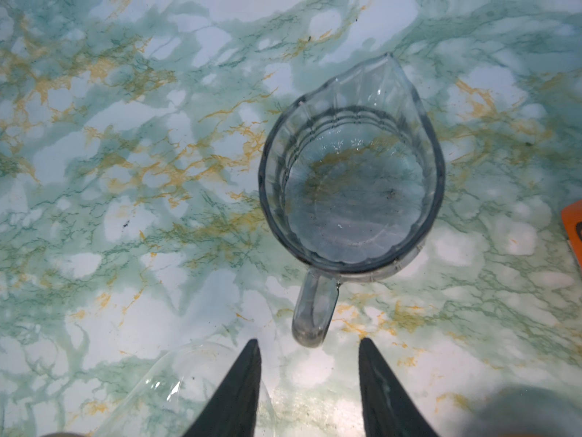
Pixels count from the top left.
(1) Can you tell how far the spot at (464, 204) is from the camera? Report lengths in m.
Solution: 0.166 m
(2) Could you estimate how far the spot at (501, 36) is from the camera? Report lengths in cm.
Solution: 16.5 cm
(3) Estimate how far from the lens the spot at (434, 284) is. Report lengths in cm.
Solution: 16.9 cm
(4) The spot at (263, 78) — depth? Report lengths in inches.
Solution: 8.6 in
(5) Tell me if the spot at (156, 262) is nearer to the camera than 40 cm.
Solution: yes
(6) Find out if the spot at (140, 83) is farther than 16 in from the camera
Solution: no
